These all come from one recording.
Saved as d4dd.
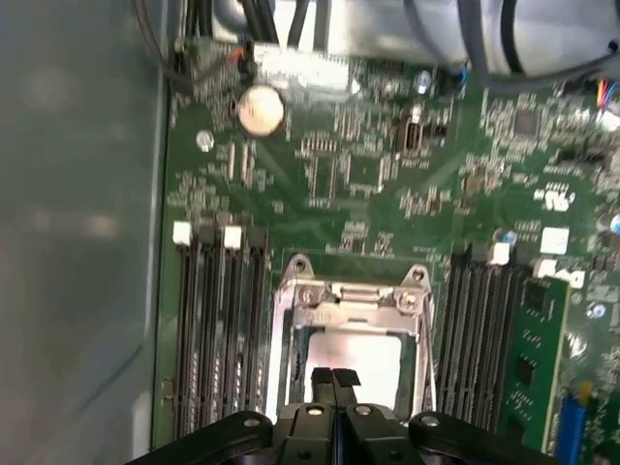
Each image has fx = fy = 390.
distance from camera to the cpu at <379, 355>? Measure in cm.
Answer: 17.8 cm or so.
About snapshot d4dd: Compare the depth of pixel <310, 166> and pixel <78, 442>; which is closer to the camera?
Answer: pixel <78, 442>
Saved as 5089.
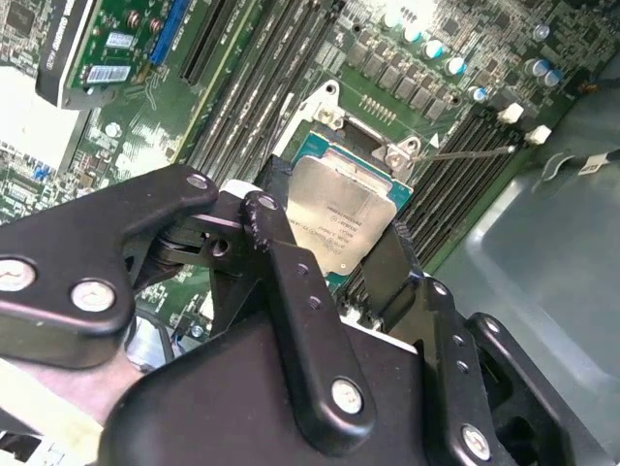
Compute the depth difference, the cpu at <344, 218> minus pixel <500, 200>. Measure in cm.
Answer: I'd say -8.4 cm.
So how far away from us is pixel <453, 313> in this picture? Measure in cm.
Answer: It's roughly 11.0 cm from the lens.
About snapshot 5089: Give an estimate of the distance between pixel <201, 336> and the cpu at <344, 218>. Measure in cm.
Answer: ~17.1 cm
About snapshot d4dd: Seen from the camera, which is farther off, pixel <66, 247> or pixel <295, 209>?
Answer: I think pixel <295, 209>.
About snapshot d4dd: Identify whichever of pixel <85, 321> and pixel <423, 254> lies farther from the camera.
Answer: Probably pixel <423, 254>.
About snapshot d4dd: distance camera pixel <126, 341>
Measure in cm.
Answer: About 14.9 cm.
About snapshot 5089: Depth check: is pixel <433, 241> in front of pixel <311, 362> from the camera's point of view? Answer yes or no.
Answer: No.
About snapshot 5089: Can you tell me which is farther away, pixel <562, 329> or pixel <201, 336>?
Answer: Pixel <201, 336> is further away.
